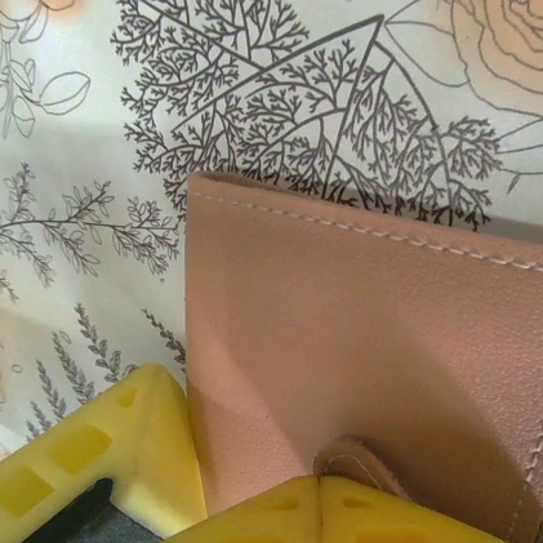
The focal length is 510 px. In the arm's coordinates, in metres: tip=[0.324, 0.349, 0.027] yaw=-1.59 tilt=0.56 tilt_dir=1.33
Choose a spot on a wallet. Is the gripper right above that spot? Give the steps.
Wallet: pixel (464, 351)
Spot straight below the gripper: (362, 454)
Offset right in the picture ≈ 0.021 m
Offset up in the picture ≈ 0.032 m
Picture right, in the arm's axes = (cos(yaw), sin(yaw)) = (cos(-1.59), sin(-1.59)) = (-0.019, -1.000)
Picture up, in the arm's axes = (-sin(yaw), cos(yaw)) = (1.000, -0.019)
Move = offset right · picture right + offset up · picture up = 0.021 · (-0.019, -1.000) + 0.032 · (1.000, -0.019) = (0.032, -0.022) m
New position = tip + move = (0.324, 0.349) + (0.032, -0.022) = (0.356, 0.327) m
Distance to move = √(0.032² + (-0.022)²) = 0.039 m
Lined up (within 0.02 m)? 0.039 ≥ 0.02, so no
